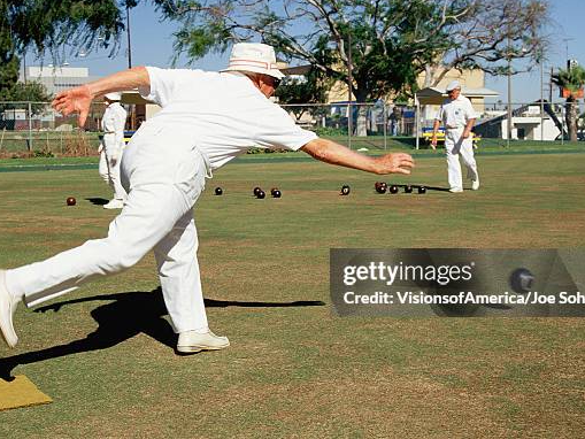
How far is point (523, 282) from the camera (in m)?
7.172
